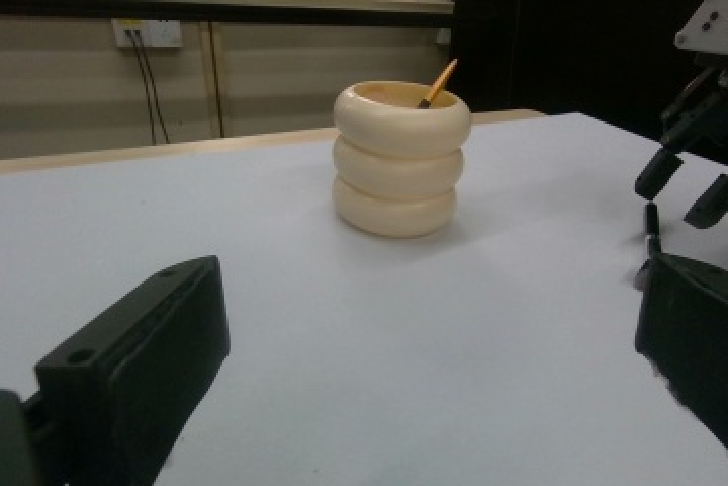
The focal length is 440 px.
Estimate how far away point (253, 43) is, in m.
1.435
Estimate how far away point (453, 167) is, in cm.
32.4
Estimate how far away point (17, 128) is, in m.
1.153
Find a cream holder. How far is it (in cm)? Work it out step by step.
Location: (399, 154)
Endpoints: (334, 158), (462, 158)
Apparent size = 462 - 334 = 128 px
Physical size ≈ 9.4 cm
Distance = focal length · physical size / apparent size = 440 · 9.4 / 128 = 32.3 cm
